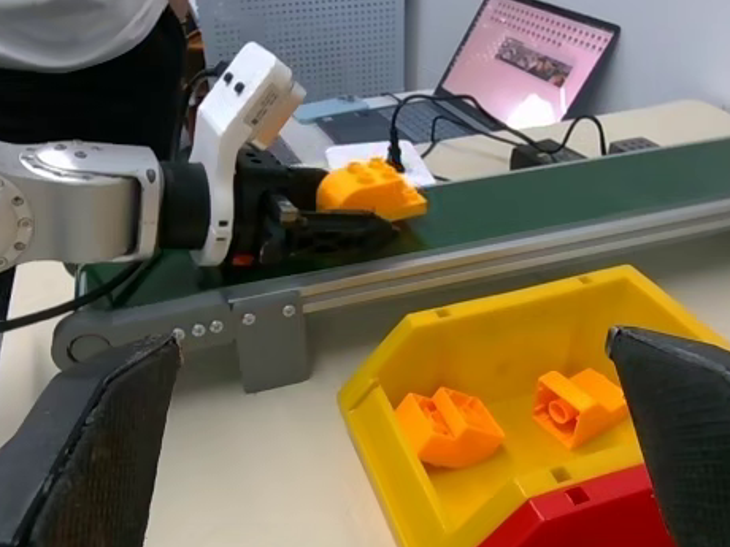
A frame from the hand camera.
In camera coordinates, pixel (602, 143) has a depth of 26.8 in.
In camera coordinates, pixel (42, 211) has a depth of 11.1 in.
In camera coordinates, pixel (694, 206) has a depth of 17.3 in.
